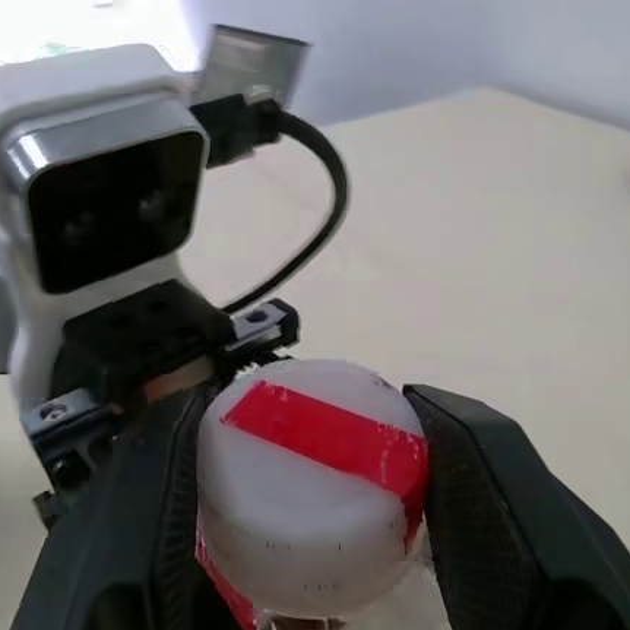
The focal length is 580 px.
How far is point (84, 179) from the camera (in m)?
0.116
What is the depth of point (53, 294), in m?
0.139
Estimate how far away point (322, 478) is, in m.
0.082
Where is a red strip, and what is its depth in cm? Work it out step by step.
Pixel: (361, 446)
Endpoints: (245, 396), (426, 475)
Span in the image = sqrt((426 - 245)**2 + (475 - 396)**2) = 197 px
Real span ~ 2.9 cm
Distance = focal length * real span / span in the image = 580 * 2.9 / 197 = 8.5 cm
